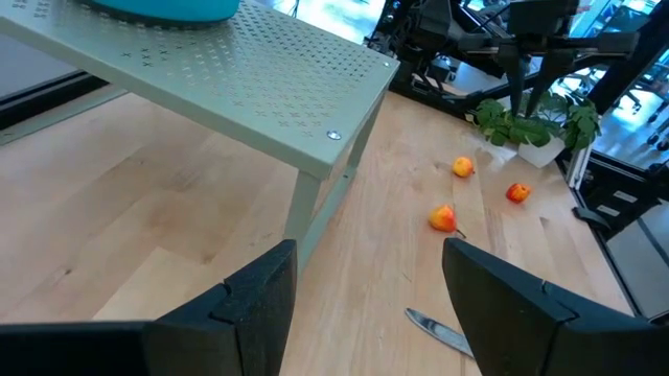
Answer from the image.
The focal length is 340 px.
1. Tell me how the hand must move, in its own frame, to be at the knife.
91 mm to the right, 172 mm down and 144 mm forward
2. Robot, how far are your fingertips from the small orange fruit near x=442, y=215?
316 mm
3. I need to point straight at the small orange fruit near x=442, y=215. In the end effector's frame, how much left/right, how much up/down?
115 mm to the right and 109 mm down
